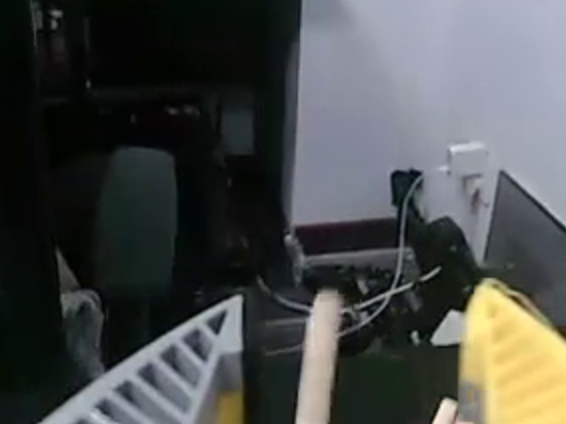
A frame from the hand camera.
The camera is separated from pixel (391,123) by 167.6 cm.
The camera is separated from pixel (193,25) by 153.4 cm.
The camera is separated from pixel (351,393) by 50.1 cm.
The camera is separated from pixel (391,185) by 174.0 cm.
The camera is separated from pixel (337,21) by 158.9 cm.
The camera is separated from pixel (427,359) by 52.8 cm.
